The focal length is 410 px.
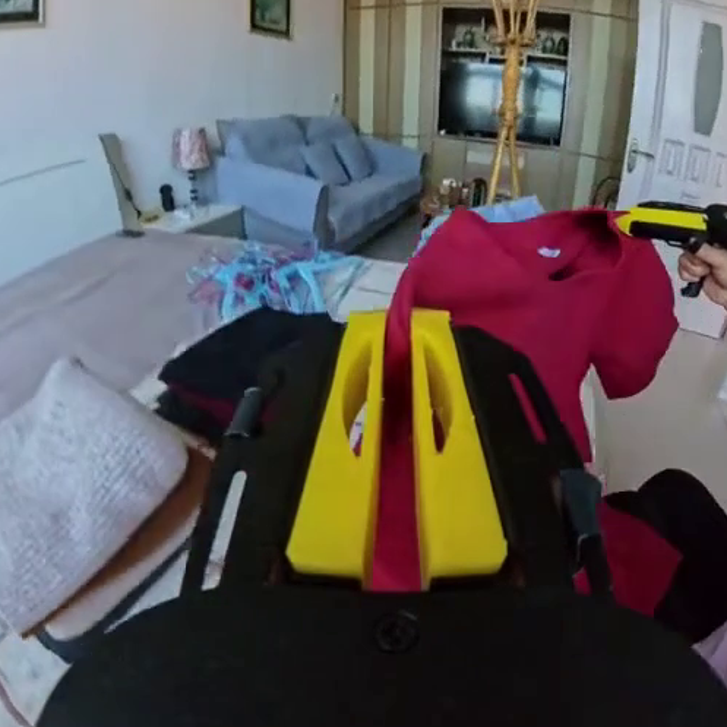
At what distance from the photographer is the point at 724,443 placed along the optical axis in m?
1.479

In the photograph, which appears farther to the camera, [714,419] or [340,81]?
[340,81]

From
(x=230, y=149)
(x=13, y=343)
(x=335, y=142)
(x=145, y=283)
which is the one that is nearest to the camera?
(x=13, y=343)

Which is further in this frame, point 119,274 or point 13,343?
point 119,274

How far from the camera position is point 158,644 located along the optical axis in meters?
0.048

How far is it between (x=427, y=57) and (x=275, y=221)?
263.0cm

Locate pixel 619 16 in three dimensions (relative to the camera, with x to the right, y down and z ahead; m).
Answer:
(2.290, -3.021, 2.353)

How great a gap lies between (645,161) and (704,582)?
92.61 inches

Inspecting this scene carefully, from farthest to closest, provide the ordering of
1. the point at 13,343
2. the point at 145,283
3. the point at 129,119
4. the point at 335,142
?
1. the point at 335,142
2. the point at 129,119
3. the point at 145,283
4. the point at 13,343

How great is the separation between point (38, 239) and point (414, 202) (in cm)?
322.1

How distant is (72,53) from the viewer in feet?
4.571

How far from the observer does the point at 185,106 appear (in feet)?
7.198

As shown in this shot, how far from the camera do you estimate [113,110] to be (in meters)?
1.761

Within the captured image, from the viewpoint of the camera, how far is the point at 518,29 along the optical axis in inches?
54.82

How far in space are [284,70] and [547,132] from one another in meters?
2.549

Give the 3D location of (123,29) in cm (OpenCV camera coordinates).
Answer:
(-138.4, -181.0, 157.7)

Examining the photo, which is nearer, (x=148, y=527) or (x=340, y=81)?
(x=148, y=527)

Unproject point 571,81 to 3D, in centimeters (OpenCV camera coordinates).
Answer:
(194.1, -258.4, 293.6)

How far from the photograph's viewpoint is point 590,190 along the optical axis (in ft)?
11.198

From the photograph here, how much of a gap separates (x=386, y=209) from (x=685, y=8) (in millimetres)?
2607

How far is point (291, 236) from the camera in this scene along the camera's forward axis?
2376mm

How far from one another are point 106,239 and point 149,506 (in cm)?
194.8

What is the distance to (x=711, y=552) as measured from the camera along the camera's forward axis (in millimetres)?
519
